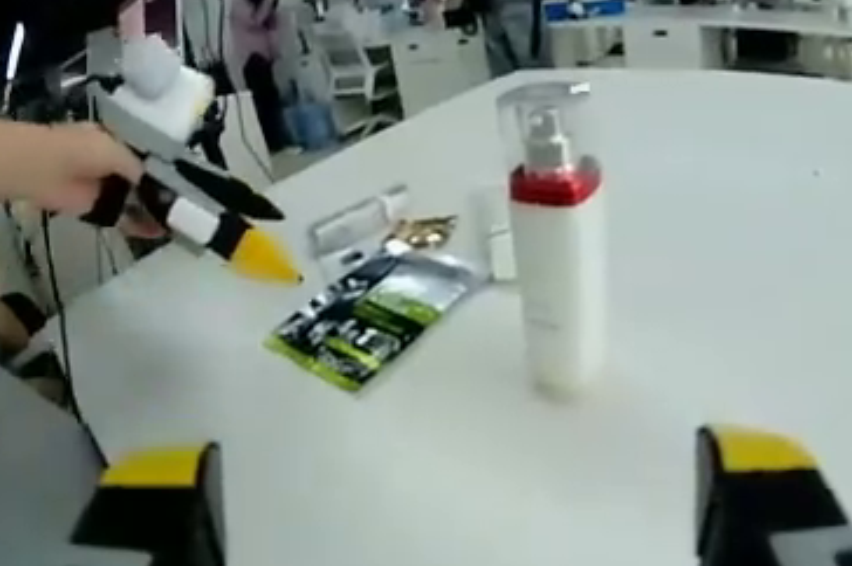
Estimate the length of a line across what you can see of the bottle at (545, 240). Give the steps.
Real span ≈ 4.3 cm
Edges: (513, 244), (604, 235)
Span in the image = √((604 − 513)² + (244 − 235)²) = 91 px
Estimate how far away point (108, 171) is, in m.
0.274
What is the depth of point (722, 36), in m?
2.318
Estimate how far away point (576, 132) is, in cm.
20.8
